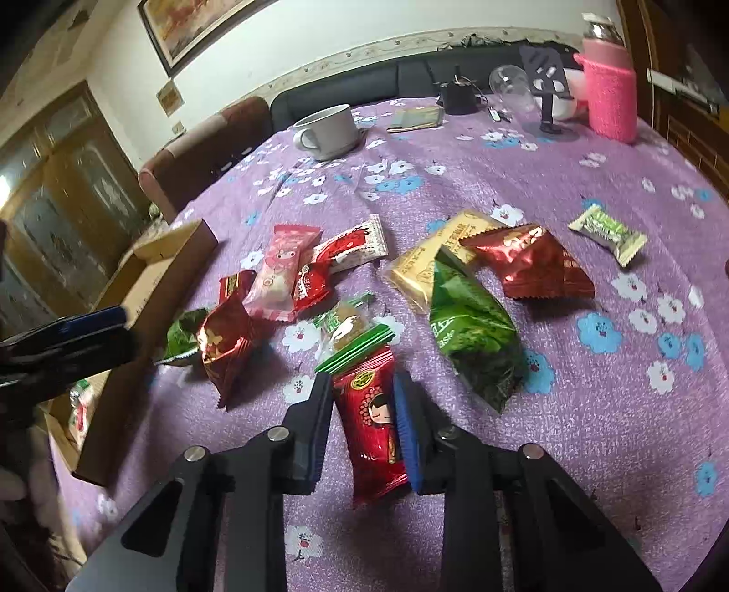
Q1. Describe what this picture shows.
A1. A two-jawed gripper reaches toward a group of wrapped snacks on a table with a purple flowered cloth, with a cardboard box to the left and household items at the back.

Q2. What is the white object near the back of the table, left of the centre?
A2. A white mug

Q3. Which would the camera see as farther away: the spot at pixel (499,298) or the point @ (569,410)? Reply in plain English.
A3. The spot at pixel (499,298), I'd say.

Q4. Does the camera see the spot at pixel (284,461) from a shorter distance than the red snack packet @ (375,428)?
A4. yes

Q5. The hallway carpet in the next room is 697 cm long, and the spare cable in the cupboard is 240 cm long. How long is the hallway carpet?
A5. The hallway carpet is 697 cm long.

Q6. distance between the spot at pixel (477,336) and the point @ (569,410) (cm)? No need to be exact. Reply in plain English.
A6. Approximately 6 cm.

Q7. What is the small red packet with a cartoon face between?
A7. The small red packet is between the two jaws of the gripper.

